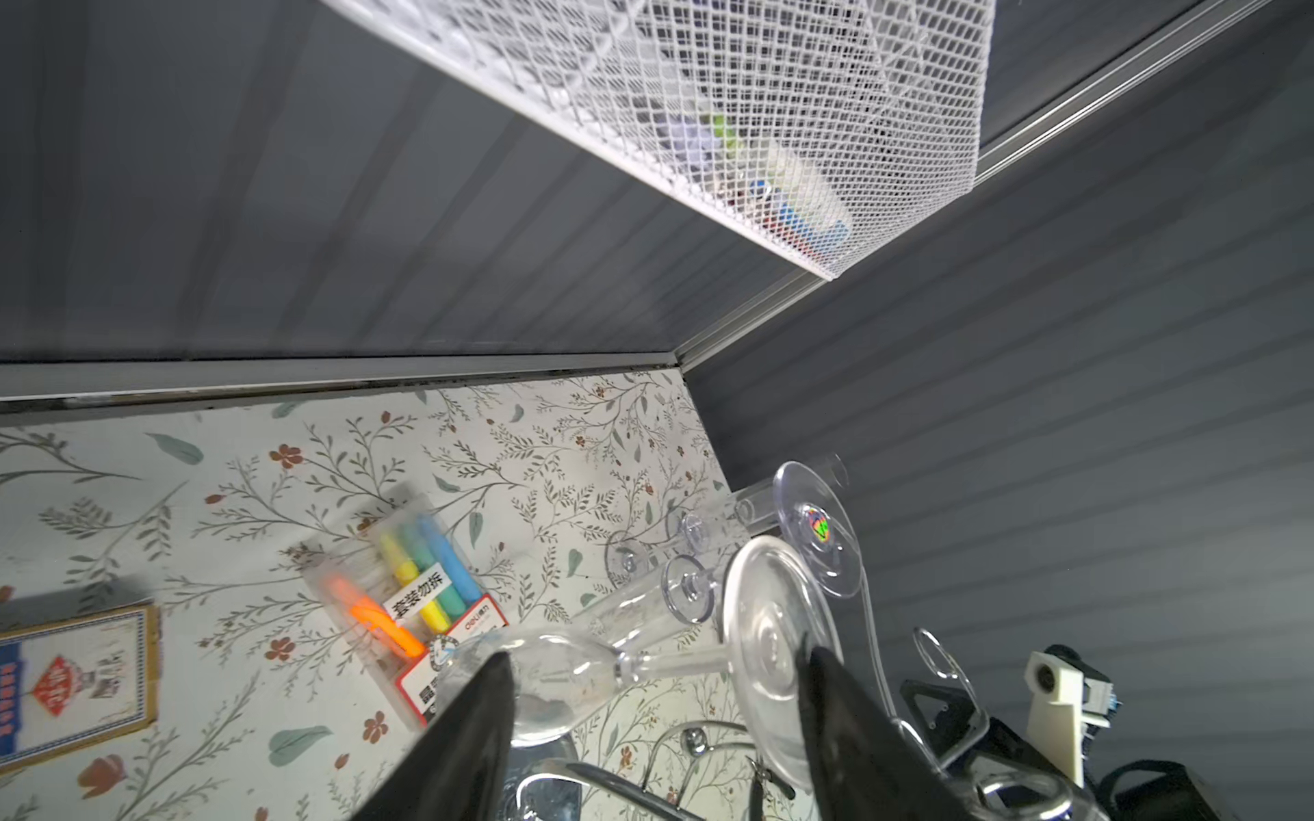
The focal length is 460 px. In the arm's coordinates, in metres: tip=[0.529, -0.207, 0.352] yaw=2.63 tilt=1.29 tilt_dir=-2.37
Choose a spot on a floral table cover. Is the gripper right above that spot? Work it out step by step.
Floral table cover: at (185, 508)
Going straight down, the gripper lands at: (248, 782)
Offset right in the picture ≈ -0.097 m
Offset up in the picture ≈ 0.127 m
Picture right, in the arm's axes = (cos(yaw), sin(yaw)) = (cos(2.63), sin(2.63)) = (-0.872, 0.490)
Picture up, in the arm's axes = (-sin(yaw), cos(yaw)) = (-0.490, -0.872)
Move = offset right * picture right + offset up * picture up = -0.097 * (-0.872, 0.490) + 0.127 * (-0.490, -0.872) = (0.022, -0.158) m
New position = tip + move = (0.529, -0.207) + (0.022, -0.158) = (0.551, -0.365) m
Distance to move = sqrt(0.022^2 + (-0.158)^2) = 0.160 m
Lined up (within 0.02 m)? 0.160 >= 0.02, so no
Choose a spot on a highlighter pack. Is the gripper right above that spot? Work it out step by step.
Highlighter pack: at (399, 591)
Going straight down, the gripper lands at: (248, 782)
Offset right in the picture ≈ 0.040 m
Offset up in the picture ≈ 0.110 m
Picture right, in the arm's axes = (cos(yaw), sin(yaw)) = (cos(2.63), sin(2.63)) = (-0.872, 0.490)
Picture up, in the arm's axes = (-sin(yaw), cos(yaw)) = (-0.490, -0.872)
Move = offset right * picture right + offset up * picture up = 0.040 * (-0.872, 0.490) + 0.110 * (-0.490, -0.872) = (-0.089, -0.076) m
New position = tip + move = (0.529, -0.207) + (-0.089, -0.076) = (0.440, -0.283) m
Distance to move = sqrt((-0.089)^2 + (-0.076)^2) = 0.117 m
Lined up (within 0.02 m)? 0.117 >= 0.02, so no
